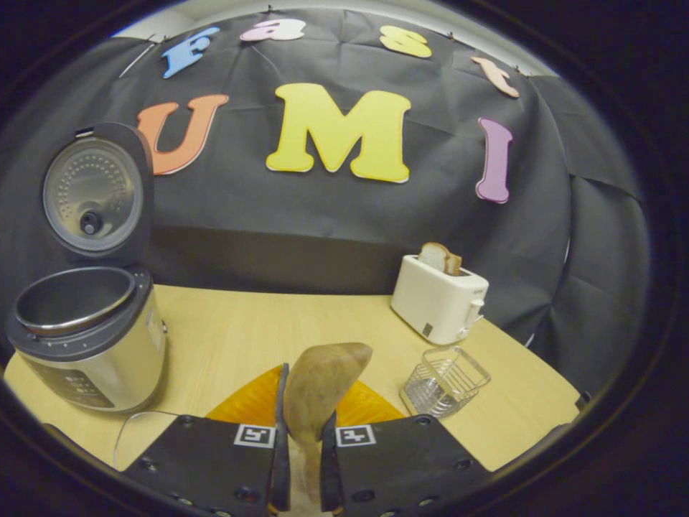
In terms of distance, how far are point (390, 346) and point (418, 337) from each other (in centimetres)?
9.2

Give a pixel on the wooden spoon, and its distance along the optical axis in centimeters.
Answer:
(316,390), 7.4 centimeters

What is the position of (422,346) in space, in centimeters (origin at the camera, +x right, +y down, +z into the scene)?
(16.9, 19.7, 43.9)

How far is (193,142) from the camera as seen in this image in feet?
1.578

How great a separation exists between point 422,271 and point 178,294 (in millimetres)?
593

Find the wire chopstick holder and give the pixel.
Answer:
(446, 381)

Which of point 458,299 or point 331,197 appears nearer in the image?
point 458,299

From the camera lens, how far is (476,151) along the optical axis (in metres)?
0.550

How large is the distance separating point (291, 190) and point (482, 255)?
0.622 metres

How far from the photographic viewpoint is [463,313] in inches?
17.23

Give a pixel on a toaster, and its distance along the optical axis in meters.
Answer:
(437,298), 0.459 meters

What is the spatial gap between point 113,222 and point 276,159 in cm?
41.4

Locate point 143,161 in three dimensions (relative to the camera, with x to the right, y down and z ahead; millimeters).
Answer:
(-261, -165, 209)

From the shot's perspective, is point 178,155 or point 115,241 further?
point 178,155

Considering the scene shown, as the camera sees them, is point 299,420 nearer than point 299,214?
Yes

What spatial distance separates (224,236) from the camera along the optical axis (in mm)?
544

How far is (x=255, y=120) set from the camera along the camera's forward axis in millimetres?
500

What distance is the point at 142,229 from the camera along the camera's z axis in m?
0.252

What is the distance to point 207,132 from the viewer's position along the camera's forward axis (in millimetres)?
483

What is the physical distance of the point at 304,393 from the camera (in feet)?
0.237
